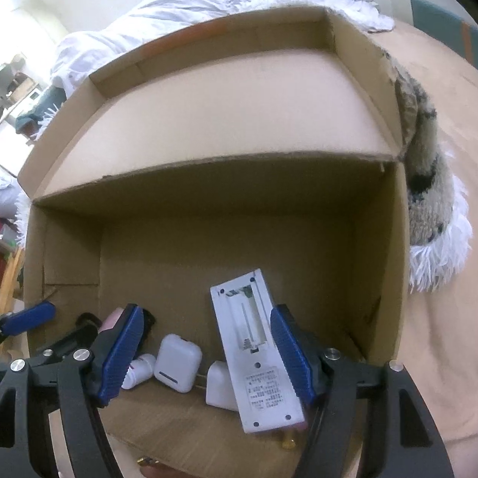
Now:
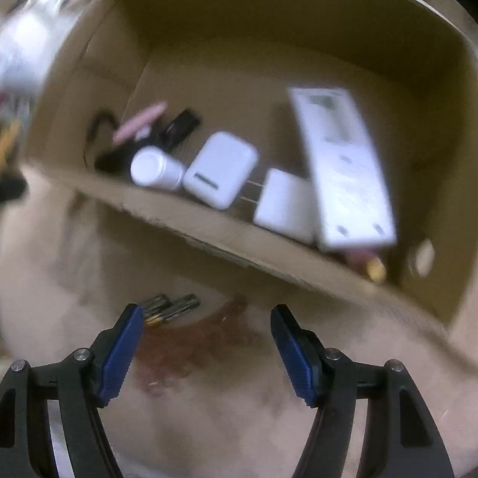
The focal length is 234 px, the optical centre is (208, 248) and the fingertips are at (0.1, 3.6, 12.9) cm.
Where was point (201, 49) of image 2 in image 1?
[137, 242]
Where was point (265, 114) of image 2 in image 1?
[202, 307]
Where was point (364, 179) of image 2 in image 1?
[274, 380]
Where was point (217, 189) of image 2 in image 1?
[176, 383]
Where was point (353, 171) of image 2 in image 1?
[264, 375]
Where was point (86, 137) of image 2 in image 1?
[75, 338]
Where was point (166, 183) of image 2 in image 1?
[141, 380]
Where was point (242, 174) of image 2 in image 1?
[192, 370]
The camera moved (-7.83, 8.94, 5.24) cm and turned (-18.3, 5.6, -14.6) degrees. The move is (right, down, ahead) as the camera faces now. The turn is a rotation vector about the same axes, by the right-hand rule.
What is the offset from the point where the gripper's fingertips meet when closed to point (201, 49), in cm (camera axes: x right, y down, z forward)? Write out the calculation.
Match in image 1: (137, 242)
Lens distortion: too large to triangulate
Estimated depth ~ 17.1 cm
Right of the camera ~ -0.7 cm
Down from the camera ~ -20.1 cm
Offset = (right, down, depth) - fingertips = (-0.7, -20.1, 17.1) - (0.1, 3.6, 12.9) = (-0.8, -23.7, 4.2) cm
Would closing now pinch that exact spot? no
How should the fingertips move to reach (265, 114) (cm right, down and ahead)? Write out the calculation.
Match in image 1: (202, 307)
Lens distortion: too large to triangulate
Estimated depth ~ 16.4 cm
Right of the camera ~ 4.7 cm
Down from the camera ~ -10.9 cm
Offset = (right, down, depth) - fingertips = (4.7, -10.9, 16.4) - (0.1, 3.6, 12.9) = (4.6, -14.5, 3.5) cm
Would closing now pinch that exact spot? no
